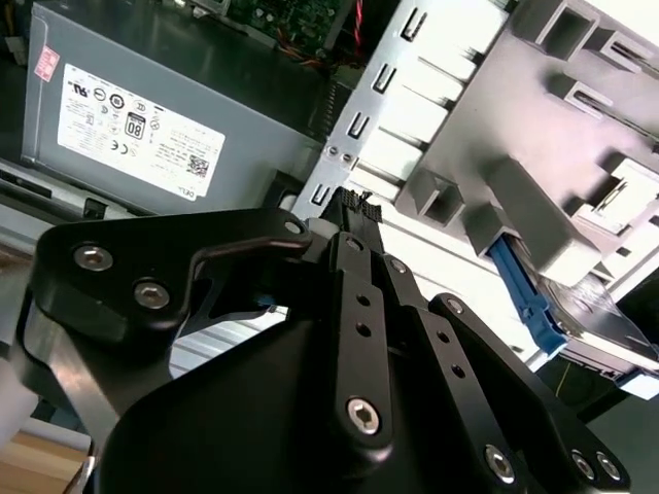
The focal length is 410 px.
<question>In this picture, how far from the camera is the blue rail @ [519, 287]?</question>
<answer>Roughly 30.7 cm.</answer>
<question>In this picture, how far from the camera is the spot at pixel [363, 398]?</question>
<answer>Roughly 6.7 cm.</answer>
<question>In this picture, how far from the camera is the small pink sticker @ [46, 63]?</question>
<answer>Roughly 18.3 cm.</answer>
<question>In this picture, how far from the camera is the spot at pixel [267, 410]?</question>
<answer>Roughly 6.6 cm.</answer>
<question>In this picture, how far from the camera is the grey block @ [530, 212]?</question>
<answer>Roughly 28.5 cm.</answer>
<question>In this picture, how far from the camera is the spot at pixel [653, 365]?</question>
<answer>Roughly 27.5 cm.</answer>
